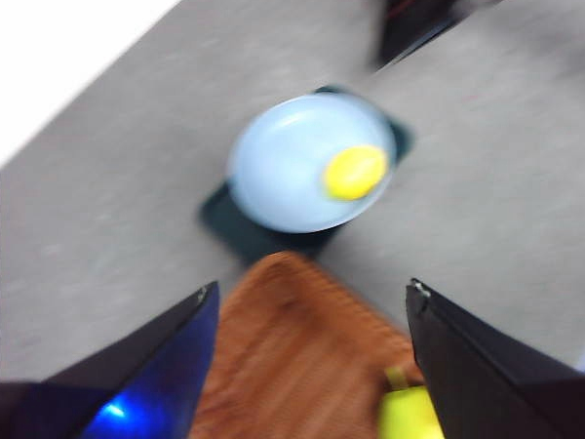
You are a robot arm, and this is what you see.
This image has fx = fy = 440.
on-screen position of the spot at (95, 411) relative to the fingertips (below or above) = below
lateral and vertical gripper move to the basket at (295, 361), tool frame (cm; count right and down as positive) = -2, 25
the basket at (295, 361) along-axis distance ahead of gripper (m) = 0.27
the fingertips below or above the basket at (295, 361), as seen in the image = above
